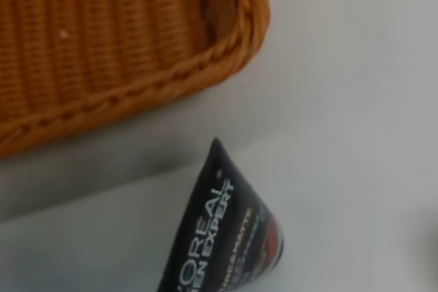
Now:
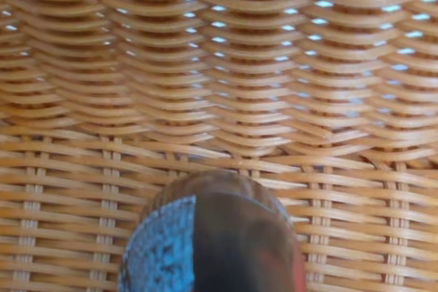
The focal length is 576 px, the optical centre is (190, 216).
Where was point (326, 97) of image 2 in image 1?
out of view
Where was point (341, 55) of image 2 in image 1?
out of view
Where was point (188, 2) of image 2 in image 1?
out of view
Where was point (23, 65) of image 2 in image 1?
out of view
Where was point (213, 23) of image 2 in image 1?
out of view
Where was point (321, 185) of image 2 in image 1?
out of view
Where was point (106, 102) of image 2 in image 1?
out of view
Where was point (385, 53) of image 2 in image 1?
out of view
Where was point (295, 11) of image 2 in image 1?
out of view
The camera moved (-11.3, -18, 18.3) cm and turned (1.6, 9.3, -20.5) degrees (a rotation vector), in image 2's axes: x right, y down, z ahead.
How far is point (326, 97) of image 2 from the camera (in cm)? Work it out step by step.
In image 1: out of view, so can't triangulate
Estimated depth: about 16.4 cm
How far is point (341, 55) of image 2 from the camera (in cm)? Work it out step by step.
In image 1: out of view, so can't triangulate
Estimated depth: about 14.8 cm
